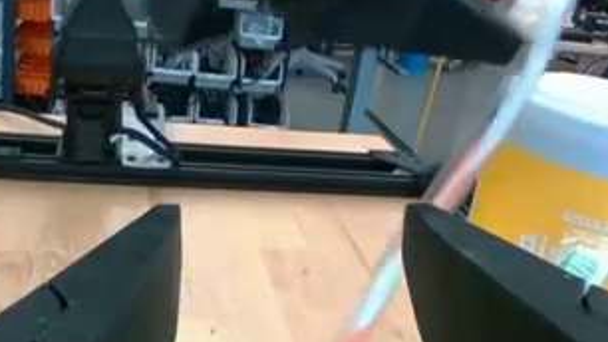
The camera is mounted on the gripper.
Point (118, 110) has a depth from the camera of 61.5 cm.
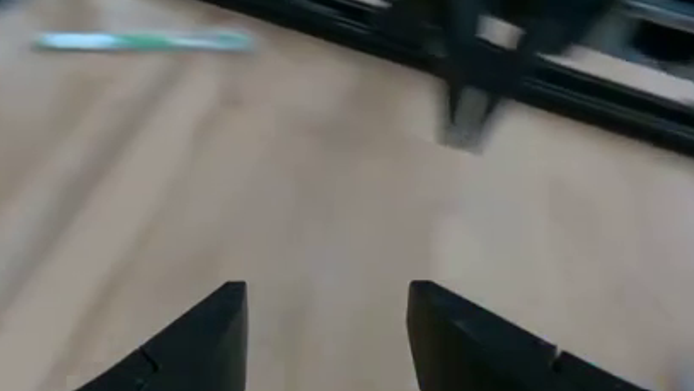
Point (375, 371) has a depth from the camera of 31.6 cm.
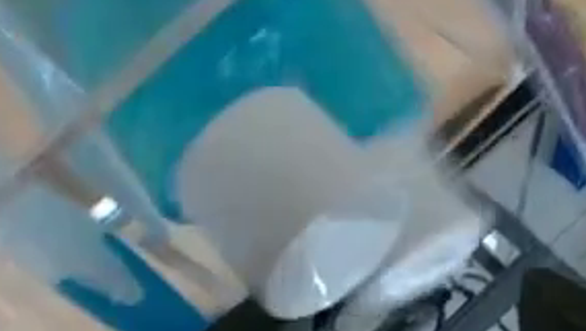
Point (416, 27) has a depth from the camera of 23.8 cm.
